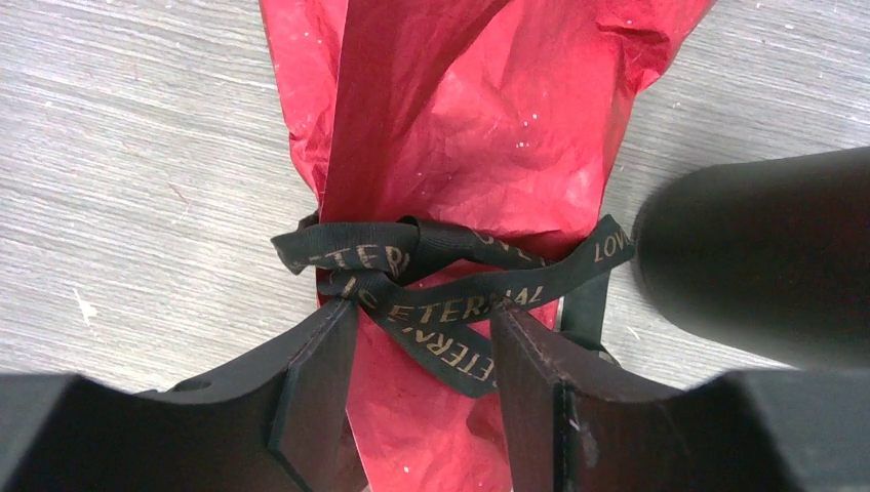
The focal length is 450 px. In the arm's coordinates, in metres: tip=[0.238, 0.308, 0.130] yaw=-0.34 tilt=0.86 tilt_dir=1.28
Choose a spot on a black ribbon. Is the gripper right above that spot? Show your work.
Black ribbon: at (451, 296)
Going straight down, the gripper lands at: (420, 305)
Gap right in the image ≈ 0.010 m
Gap up in the image ≈ 0.004 m
Image right, in the arm's axes = (cos(yaw), sin(yaw)) = (cos(-0.34), sin(-0.34)) = (0.943, -0.333)
Image up, in the arm's axes = (-sin(yaw), cos(yaw)) = (0.333, 0.943)
Move = gap right · image right + gap up · image up = 0.010 · (0.943, -0.333) + 0.004 · (0.333, 0.943) = (0.011, 0.000) m
Goal = tip + move = (0.238, 0.308) + (0.011, 0.000) = (0.249, 0.308) m
Length of the move = √(0.011² + 0.000²) = 0.011 m
Lined up (within 0.02 m)? 0.011 < 0.02, so yes
